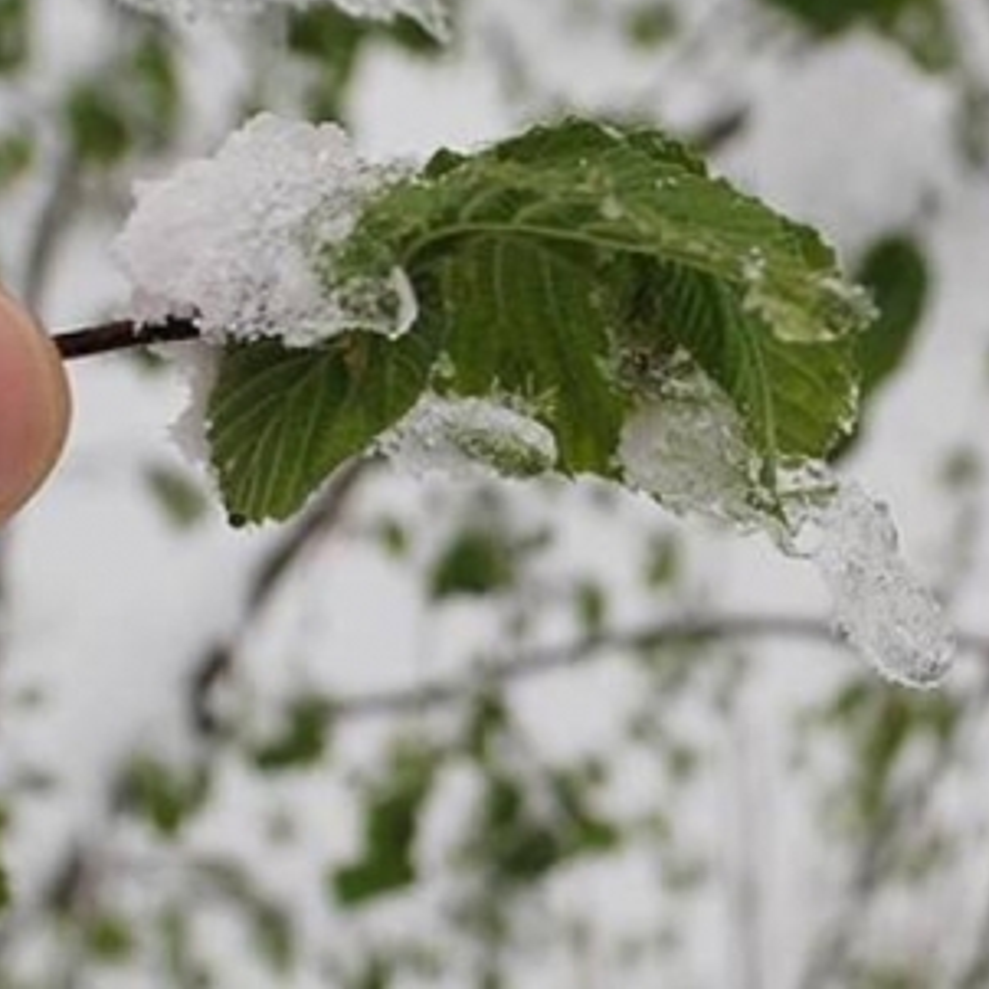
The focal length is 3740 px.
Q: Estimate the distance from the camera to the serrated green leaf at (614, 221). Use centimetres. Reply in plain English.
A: From the lens, the serrated green leaf at (614, 221) is about 24.4 centimetres away.
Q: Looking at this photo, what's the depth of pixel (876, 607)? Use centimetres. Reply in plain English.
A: Relative to the camera, pixel (876, 607) sits at a depth of 25.9 centimetres.
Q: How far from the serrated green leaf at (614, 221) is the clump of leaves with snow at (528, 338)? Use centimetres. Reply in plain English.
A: The distance of the clump of leaves with snow at (528, 338) from the serrated green leaf at (614, 221) is about 2.0 centimetres.
